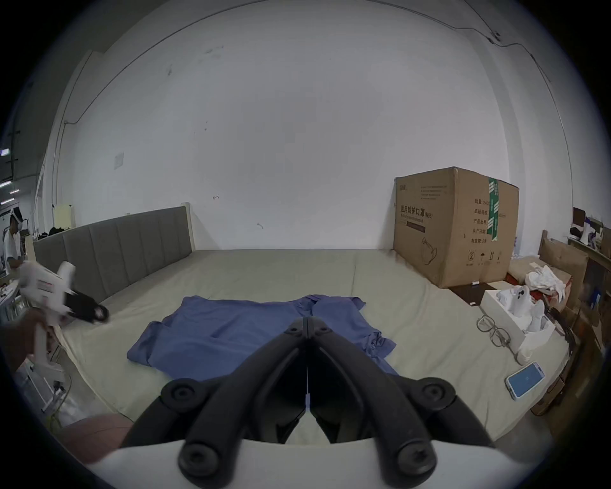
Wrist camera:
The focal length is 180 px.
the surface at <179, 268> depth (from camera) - 34.8in
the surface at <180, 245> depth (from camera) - 42.9in
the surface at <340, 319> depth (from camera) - 18.2in
